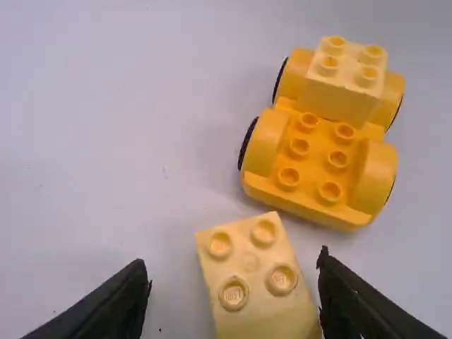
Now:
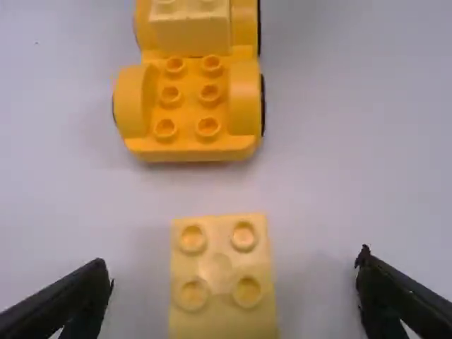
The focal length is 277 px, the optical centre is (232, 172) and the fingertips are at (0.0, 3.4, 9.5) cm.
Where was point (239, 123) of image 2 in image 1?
[362, 199]
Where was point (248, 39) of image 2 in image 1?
[384, 120]
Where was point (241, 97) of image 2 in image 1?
[375, 176]
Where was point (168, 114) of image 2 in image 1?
[293, 164]
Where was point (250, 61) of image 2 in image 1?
[384, 143]
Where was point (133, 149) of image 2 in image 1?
[250, 184]
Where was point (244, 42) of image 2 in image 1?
[378, 121]
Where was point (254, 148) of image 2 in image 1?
[365, 227]
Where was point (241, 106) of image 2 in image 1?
[372, 184]
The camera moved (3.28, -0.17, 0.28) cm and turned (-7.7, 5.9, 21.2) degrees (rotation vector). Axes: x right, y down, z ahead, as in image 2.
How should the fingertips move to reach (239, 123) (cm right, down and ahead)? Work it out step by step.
Same point in image 1: (362, 199)
Lens distortion: small
Corrected for the turn = (362, 199) rotated by (7.7, -5.9, -21.2) degrees = (324, 120)
Parallax in x = 324 - 239 = 85 px
Pixels from centre = 324 - 232 = 92 px
Depth = (focal length * move right - pixels from centre * move ahead) / parallax = (277 * 3.28 - 92 * 0.28) / 85 = (908.56 - 25.76) / 85 = 882.8 / 85 = 10.4 cm
Right of the camera = (x - centre x) * depth / focal length = (239 - 232) * 10.4 / 277 = 0.3 cm
Down from the camera = (y - centre y) * depth / focal length = (123 - 172) * 10.4 / 277 = -1.8 cm
Offset = (right, down, depth) - fingertips = (0.3, -1.8, 10.4) - (0.0, 3.4, 9.5) = (0.3, -5.2, 0.9) cm
Between the fingers? no
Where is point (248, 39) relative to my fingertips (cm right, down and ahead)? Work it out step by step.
Same point in image 1: (384, 120)
Lens distortion: small
Corrected for the turn = (384, 120) rotated by (7.7, -5.9, -21.2) degrees = (320, 37)
Parallax in x = 320 - 248 = 72 px
Pixels from centre = 320 - 232 = 88 px
Depth = (focal length * move right - pixels from centre * move ahead) / parallax = (277 * 3.28 - 88 * 0.28) / 72 = (908.56 - 24.64) / 72 = 883.92 / 72 = 12.3 cm
Right of the camera = (x - centre x) * depth / focal length = (248 - 232) * 12.3 / 277 = 0.7 cm
Down from the camera = (y - centre y) * depth / focal length = (39 - 172) * 12.3 / 277 = -5.9 cm
Offset = (right, down, depth) - fingertips = (0.7, -5.9, 12.3) - (0.0, 3.4, 9.5) = (0.7, -9.3, 2.8) cm
Between the fingers? no
